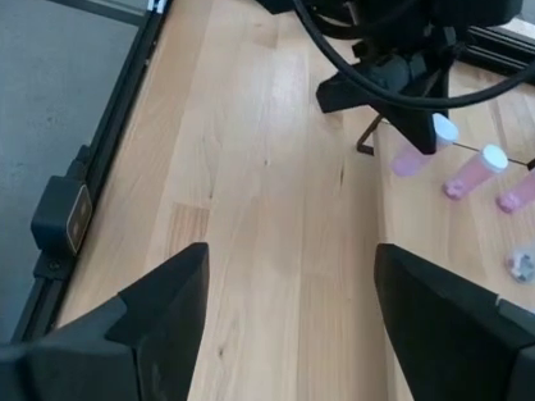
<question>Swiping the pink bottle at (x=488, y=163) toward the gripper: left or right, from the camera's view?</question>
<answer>left</answer>
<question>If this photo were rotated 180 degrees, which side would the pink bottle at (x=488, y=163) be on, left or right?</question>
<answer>left</answer>
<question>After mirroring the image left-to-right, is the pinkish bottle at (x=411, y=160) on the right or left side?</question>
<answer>left</answer>
